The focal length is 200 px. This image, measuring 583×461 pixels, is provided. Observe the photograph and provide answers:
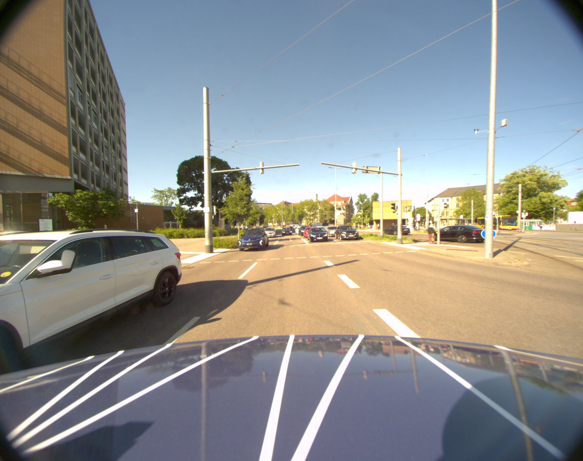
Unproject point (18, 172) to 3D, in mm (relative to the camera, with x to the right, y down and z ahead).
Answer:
(-30373, -6627, 22653)

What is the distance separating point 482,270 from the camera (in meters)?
7.04

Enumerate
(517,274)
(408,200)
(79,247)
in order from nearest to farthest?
(79,247), (517,274), (408,200)

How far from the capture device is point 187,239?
91.7ft

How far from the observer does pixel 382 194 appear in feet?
70.8

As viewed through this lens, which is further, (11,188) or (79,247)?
(11,188)

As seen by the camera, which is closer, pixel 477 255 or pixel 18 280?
pixel 18 280

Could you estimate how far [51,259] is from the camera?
2592 mm

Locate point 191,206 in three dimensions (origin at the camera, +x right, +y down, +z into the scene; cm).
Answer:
(-2603, -678, 5253)

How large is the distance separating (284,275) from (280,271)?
66 centimetres

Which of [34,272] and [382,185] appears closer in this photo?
[34,272]

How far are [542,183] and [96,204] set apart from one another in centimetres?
11282

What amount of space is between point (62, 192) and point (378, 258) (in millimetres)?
35714

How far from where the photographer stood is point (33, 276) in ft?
7.73

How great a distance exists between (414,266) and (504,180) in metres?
98.5

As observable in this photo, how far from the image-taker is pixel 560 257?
30.5 feet

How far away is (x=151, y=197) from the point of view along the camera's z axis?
258ft

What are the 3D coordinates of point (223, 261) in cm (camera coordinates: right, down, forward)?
(-385, 156, 1131)

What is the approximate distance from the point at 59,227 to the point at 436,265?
4113 centimetres

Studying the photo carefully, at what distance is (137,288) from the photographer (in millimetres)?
3667

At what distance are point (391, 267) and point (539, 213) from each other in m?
109

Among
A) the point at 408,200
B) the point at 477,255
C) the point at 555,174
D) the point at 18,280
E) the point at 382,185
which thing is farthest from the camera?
the point at 555,174

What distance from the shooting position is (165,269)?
4419 millimetres
